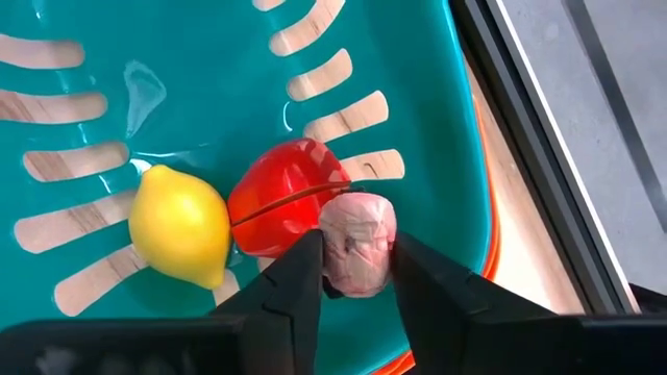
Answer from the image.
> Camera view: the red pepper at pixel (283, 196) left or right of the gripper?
left
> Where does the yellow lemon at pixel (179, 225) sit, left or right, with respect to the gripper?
left
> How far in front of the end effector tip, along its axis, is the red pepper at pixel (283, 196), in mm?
40 millimetres
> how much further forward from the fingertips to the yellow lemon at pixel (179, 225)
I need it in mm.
38 millimetres
